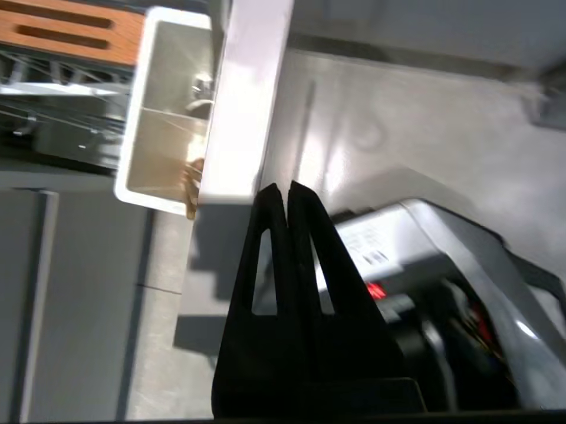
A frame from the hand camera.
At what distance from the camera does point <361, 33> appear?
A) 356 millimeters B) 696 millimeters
B
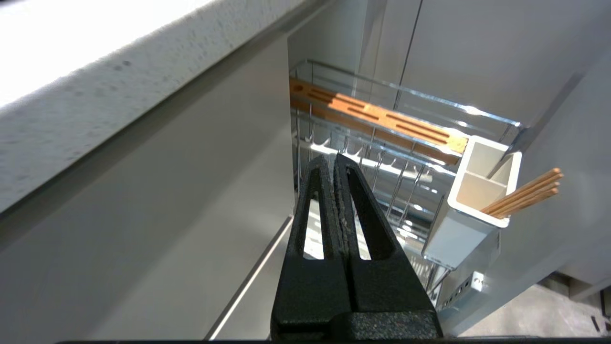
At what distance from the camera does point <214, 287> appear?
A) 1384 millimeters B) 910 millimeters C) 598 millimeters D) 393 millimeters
D
